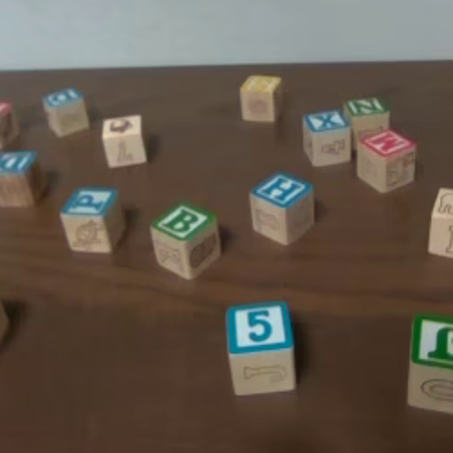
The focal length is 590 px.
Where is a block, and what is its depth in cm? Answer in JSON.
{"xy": [444, 370], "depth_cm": 25.1}
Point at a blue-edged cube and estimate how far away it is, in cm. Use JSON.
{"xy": [284, 194], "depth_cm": 37.0}
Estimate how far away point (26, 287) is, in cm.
36.1
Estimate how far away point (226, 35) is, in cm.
62.0
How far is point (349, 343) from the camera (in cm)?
30.3
